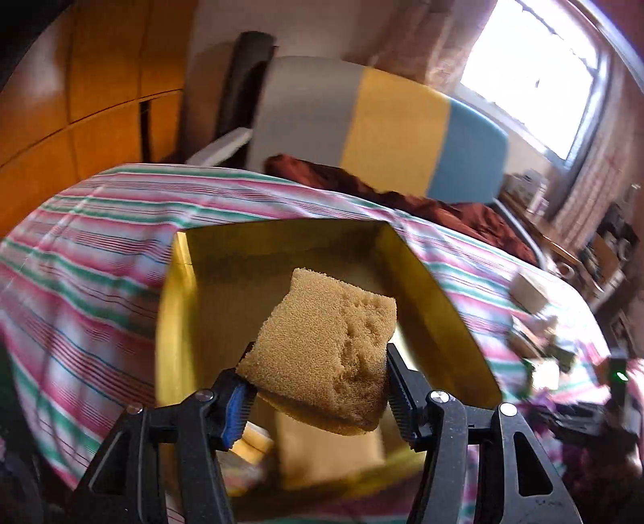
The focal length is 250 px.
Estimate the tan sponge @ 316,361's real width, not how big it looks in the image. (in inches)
about 2.2 in
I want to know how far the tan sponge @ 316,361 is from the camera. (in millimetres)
about 92 mm
